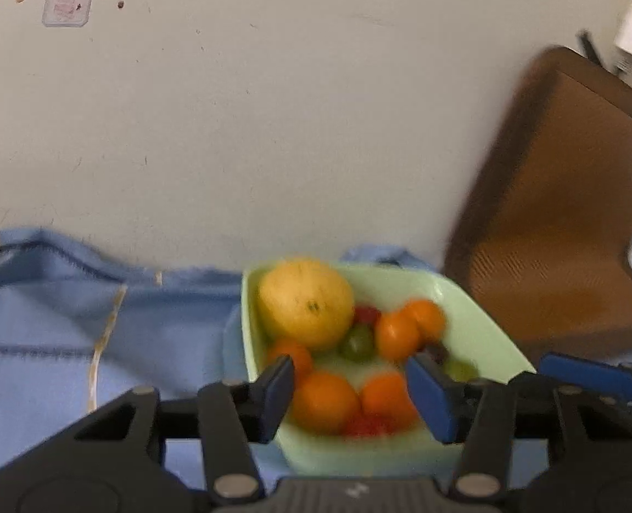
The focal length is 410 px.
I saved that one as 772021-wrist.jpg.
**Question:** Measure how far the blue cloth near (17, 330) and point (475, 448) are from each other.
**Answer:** approx. 28 centimetres

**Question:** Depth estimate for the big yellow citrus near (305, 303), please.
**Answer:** approx. 25 centimetres

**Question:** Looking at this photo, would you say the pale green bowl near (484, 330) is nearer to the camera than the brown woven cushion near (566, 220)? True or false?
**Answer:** true

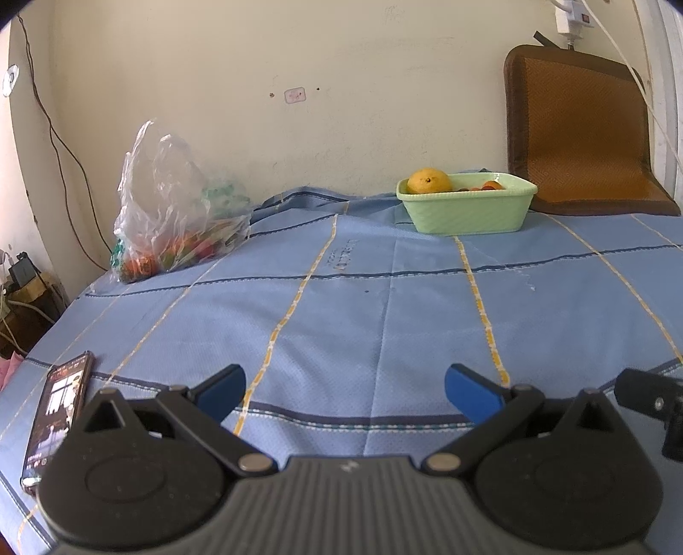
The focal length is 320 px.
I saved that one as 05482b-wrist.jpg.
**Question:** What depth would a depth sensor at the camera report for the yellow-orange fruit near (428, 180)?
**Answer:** approx. 41 centimetres

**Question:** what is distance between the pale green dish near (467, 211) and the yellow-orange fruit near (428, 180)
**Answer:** approx. 11 centimetres

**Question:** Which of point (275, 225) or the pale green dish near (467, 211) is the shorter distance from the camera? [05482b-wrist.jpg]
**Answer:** the pale green dish near (467, 211)

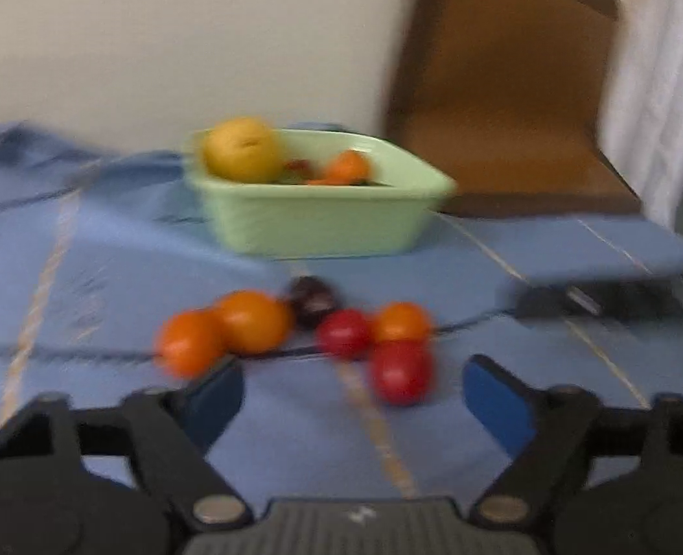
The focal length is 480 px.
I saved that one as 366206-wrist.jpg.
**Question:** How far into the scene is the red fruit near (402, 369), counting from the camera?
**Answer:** approx. 20 centimetres

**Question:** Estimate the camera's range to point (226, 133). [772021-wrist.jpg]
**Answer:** approx. 28 centimetres

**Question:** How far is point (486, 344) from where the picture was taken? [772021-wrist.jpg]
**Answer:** approx. 27 centimetres

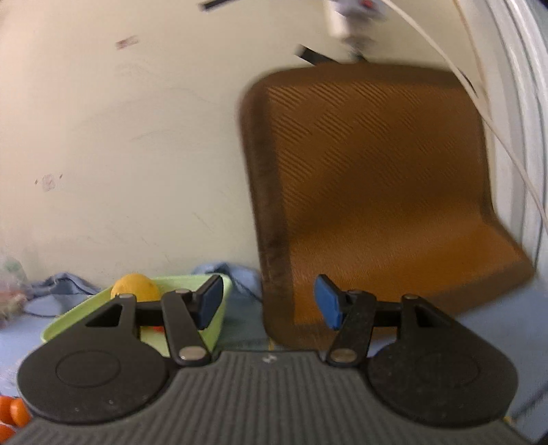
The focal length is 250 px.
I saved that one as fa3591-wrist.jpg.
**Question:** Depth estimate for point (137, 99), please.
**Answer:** approx. 28 centimetres

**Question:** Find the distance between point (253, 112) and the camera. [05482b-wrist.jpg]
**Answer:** approx. 46 centimetres

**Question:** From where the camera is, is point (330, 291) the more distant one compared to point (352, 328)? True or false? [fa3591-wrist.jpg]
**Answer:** true

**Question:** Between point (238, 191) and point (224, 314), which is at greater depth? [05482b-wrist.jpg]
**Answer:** point (238, 191)

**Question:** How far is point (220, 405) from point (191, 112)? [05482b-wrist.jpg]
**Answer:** approx. 55 centimetres

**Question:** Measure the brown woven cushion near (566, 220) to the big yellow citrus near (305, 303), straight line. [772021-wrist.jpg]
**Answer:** approx. 32 centimetres

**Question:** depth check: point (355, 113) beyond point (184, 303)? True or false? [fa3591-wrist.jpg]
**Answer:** true

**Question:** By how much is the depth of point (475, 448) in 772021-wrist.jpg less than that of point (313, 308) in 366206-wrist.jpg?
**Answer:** 17 centimetres

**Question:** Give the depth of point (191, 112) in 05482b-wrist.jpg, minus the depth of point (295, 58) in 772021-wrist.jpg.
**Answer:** 19 centimetres

